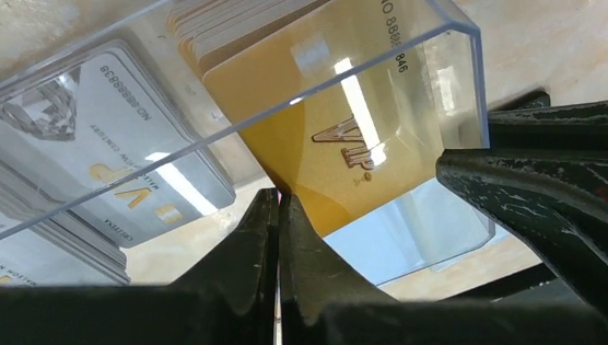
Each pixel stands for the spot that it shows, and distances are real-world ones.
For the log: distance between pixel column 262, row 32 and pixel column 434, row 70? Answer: 5.0 cm
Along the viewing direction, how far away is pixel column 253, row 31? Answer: 11.1 cm
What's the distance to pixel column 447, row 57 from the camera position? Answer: 12.8 cm
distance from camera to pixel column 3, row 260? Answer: 15.5 cm
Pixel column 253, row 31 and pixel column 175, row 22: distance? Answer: 2.8 cm
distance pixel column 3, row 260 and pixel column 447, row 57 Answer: 15.5 cm
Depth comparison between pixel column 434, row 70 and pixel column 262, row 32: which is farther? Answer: pixel column 434, row 70
